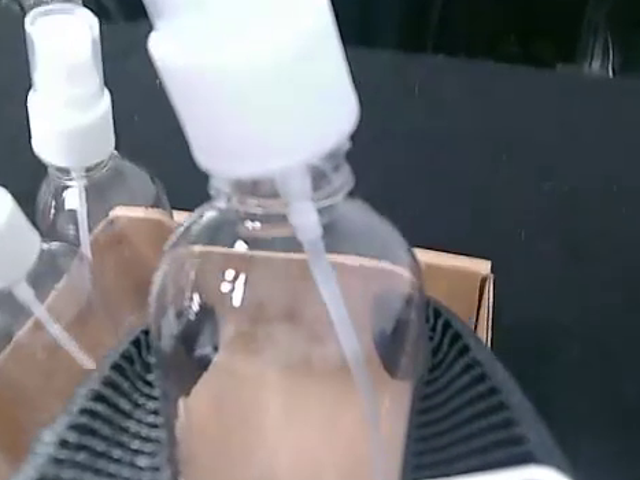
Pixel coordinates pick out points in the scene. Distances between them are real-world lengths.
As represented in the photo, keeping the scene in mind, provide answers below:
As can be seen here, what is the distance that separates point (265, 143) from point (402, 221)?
217mm

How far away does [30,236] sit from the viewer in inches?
6.41

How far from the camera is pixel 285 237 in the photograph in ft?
0.31

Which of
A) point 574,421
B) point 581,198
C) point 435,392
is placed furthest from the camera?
point 581,198

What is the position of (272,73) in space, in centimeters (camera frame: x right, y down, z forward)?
(-0.6, -2.2, 8.1)

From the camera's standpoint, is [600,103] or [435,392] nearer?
[435,392]

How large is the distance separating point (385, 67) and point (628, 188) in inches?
6.19

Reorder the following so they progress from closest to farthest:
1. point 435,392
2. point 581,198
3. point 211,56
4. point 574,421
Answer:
point 211,56
point 435,392
point 574,421
point 581,198

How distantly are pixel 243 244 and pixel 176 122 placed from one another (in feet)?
0.92

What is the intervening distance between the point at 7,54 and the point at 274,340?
416mm

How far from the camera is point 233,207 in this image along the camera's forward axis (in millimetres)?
97

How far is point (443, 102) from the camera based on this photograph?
0.35 m

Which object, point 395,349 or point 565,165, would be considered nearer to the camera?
point 395,349

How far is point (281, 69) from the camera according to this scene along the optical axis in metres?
0.08

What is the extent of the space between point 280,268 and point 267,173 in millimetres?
16

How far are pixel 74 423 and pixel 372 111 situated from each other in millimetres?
287

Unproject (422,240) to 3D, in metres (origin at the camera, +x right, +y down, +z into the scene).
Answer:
(0.048, 0.000, 0.289)

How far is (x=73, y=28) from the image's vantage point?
0.519 ft

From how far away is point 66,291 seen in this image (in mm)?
178

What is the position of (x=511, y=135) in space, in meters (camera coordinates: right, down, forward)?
(0.103, -0.056, 0.331)

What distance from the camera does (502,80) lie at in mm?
362

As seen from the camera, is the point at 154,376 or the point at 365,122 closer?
the point at 154,376

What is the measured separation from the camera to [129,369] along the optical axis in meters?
0.10
